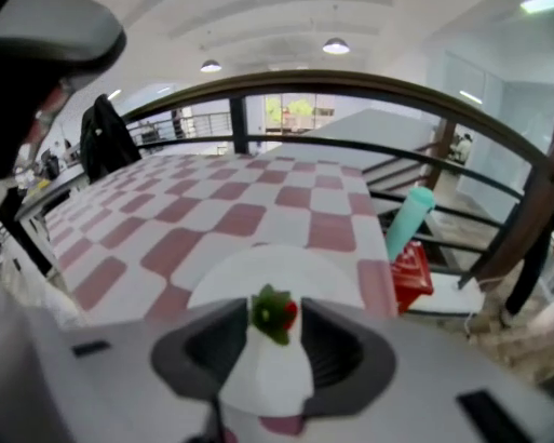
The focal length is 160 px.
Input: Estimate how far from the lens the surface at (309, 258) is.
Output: Around 0.168m
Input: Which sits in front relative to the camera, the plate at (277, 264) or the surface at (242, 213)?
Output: The plate at (277, 264)
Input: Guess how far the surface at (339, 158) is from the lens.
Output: Around 1.844m
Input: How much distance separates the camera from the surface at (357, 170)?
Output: Around 0.433m
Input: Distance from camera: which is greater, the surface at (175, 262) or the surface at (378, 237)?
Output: The surface at (378, 237)
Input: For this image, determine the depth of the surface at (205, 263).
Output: Around 0.178m
